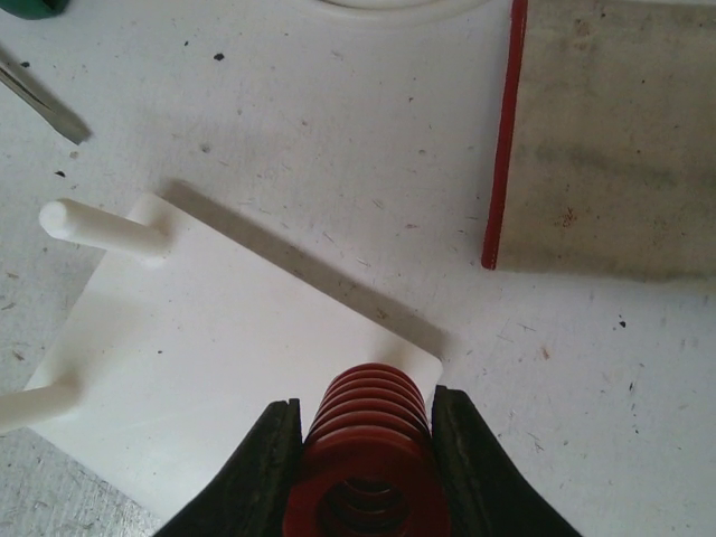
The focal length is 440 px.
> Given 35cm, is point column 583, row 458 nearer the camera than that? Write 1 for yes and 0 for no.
1
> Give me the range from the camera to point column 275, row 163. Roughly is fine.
about 21cm
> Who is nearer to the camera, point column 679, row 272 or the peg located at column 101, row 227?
the peg located at column 101, row 227
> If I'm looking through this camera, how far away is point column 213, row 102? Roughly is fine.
about 22cm
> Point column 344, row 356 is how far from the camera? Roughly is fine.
about 19cm
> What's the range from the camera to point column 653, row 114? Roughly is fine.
about 19cm
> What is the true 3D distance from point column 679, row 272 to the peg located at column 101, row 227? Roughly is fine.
about 22cm
